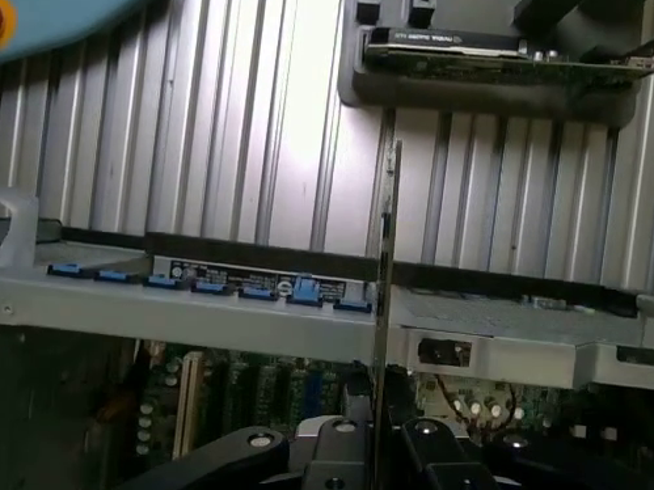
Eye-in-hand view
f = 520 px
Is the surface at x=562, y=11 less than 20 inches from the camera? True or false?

true

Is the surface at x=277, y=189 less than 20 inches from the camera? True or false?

true

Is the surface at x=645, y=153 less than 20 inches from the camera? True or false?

true

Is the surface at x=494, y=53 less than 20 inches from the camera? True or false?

true

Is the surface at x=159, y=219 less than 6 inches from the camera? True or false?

false

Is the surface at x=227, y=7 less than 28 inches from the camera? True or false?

true

